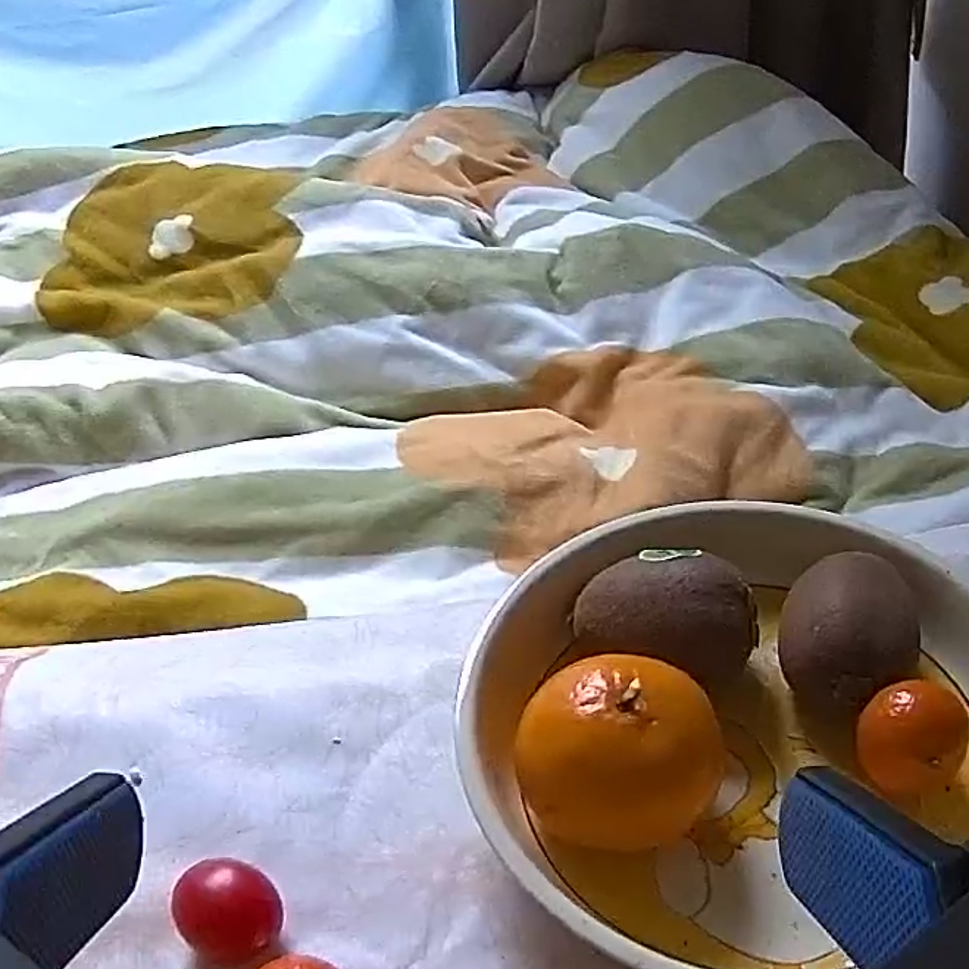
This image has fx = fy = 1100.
In normalised coordinates running from -1 at the left edge to +1 at the right edge, is the white cloth at (284, 747)'s horizontal coordinate negative or positive?
=> Negative
Where should a robot be, left or right of the bowl at (700, 913), to push it away from the side edge of the picture it's nearest?
=> Right
